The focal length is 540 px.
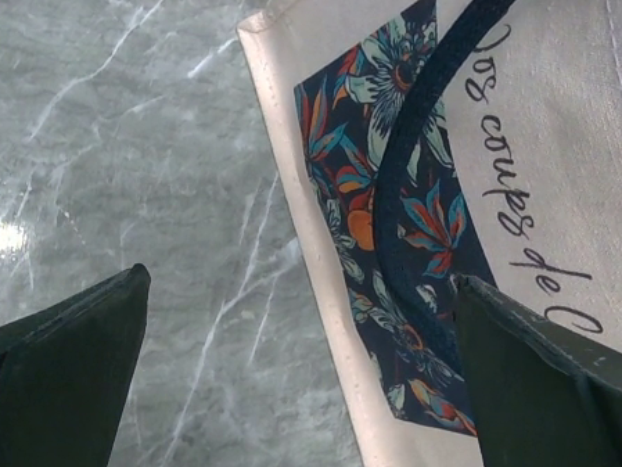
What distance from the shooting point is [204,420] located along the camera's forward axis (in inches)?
12.65

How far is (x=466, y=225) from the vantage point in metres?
0.237

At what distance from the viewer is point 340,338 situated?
0.370 meters

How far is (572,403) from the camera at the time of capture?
0.256 feet

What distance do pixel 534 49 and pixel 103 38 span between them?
9.73 inches

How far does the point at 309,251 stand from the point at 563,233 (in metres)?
0.195

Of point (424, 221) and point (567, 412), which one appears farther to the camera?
point (424, 221)

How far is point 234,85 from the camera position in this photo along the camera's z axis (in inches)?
14.21

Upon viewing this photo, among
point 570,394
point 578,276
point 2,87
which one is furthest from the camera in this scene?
point 2,87

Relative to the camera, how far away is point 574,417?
0.078m

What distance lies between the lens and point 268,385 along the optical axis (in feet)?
1.131

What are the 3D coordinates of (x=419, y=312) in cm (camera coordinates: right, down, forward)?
(4.9, 3.5, 24.5)

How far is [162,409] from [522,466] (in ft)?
0.826

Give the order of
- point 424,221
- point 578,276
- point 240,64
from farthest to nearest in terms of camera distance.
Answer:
1. point 240,64
2. point 424,221
3. point 578,276

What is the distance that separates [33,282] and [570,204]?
0.258m

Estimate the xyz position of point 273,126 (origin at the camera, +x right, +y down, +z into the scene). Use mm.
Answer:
(-25, -72, 368)

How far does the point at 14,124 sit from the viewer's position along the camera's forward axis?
290 mm

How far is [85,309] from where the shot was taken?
113mm

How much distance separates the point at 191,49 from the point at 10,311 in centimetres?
19.0

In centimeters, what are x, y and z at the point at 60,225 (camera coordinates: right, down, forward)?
(-13.6, -0.5, 29.6)

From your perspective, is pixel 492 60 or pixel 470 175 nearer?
pixel 492 60

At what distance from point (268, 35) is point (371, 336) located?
209 mm
